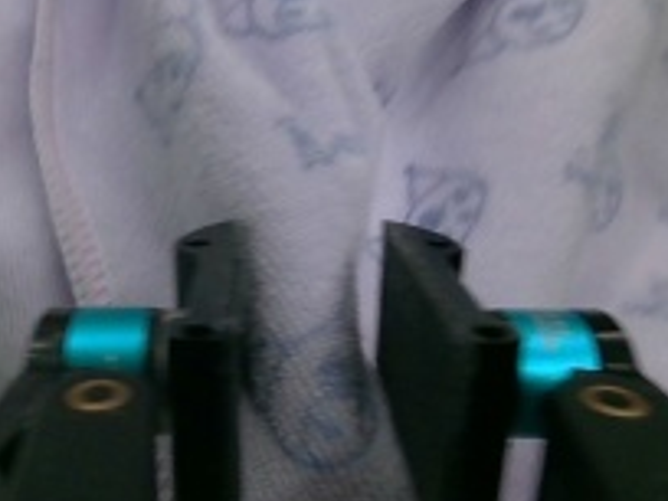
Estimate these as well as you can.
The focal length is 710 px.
Based on this photo, what's the distance between the surface at [329, 365] and the cloth at [466, 54]?
Options: 17 cm | 9 cm
=> 9 cm
Which is nearer to us in this shot, the surface at [329, 365] or the cloth at [466, 54]?
Options: the cloth at [466, 54] | the surface at [329, 365]
=> the surface at [329, 365]
Which is more close to camera, the surface at [561, 44] or the surface at [11, 276]?
Options: the surface at [561, 44] | the surface at [11, 276]
=> the surface at [11, 276]
Tell me how far into the scene the surface at [653, 420] sits, measured from the camera.
Options: 7 cm | 4 cm
=> 7 cm
